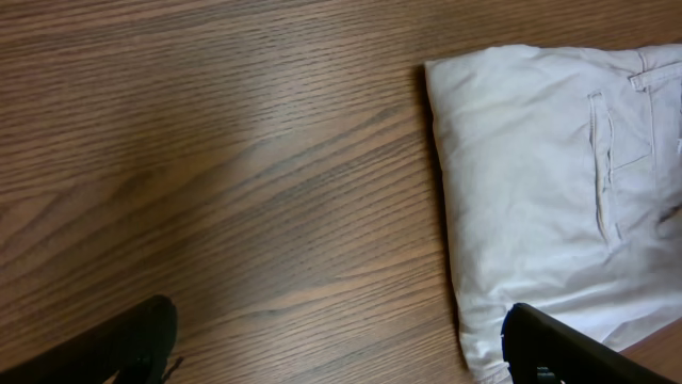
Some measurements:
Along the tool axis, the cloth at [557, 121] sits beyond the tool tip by 0.230 metres.
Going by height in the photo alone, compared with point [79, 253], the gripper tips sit lower.
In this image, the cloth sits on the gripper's right.
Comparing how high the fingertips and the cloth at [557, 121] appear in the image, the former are lower.
